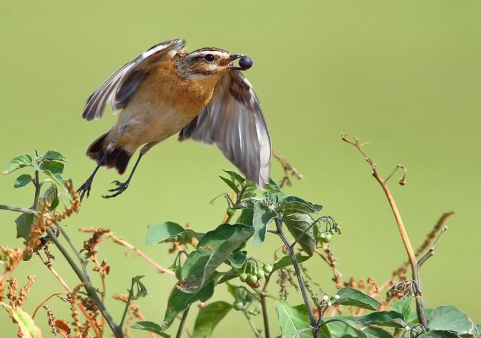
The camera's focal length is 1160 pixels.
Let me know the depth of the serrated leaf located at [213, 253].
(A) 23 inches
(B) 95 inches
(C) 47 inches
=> (A) 23 inches
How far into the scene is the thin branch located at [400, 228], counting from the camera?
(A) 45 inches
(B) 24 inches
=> (B) 24 inches
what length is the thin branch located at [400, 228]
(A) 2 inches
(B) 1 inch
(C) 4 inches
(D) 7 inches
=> (C) 4 inches
